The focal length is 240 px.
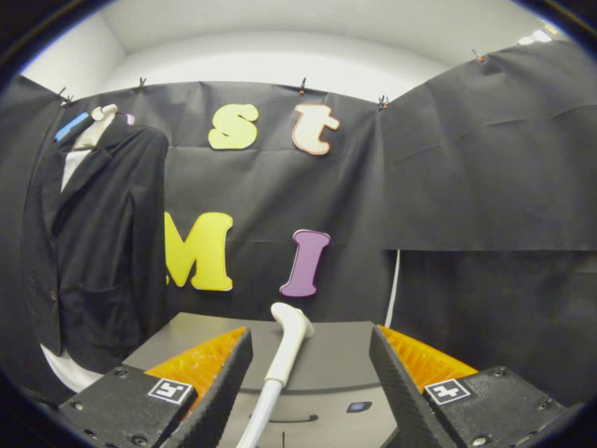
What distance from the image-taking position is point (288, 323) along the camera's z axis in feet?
1.341

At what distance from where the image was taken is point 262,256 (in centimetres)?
81.6

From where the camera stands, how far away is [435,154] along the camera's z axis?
23.62 inches

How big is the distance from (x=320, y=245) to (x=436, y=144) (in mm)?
568

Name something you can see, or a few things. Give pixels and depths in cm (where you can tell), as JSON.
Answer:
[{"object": "dark jacket", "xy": [94, 248]}, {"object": "hanger", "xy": [94, 126]}, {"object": "black cloth wall", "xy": [502, 159], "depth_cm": 37.8}]

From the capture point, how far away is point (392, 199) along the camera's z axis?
2.615 ft

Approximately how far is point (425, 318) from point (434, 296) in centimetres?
9.5

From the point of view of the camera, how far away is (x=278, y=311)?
1.490 feet

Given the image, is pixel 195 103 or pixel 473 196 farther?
pixel 195 103

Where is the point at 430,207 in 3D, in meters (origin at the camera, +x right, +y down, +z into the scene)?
(0.378, -0.061, 0.614)

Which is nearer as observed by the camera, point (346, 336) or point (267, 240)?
point (346, 336)

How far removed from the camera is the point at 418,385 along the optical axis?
70 millimetres

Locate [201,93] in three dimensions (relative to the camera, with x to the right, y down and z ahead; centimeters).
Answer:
(-43.6, -65.9, 83.0)

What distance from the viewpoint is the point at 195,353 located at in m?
0.102

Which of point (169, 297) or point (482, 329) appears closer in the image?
point (482, 329)

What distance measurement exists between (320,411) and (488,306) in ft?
1.605

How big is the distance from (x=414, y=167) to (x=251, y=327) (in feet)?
2.329

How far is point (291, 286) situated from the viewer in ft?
2.782
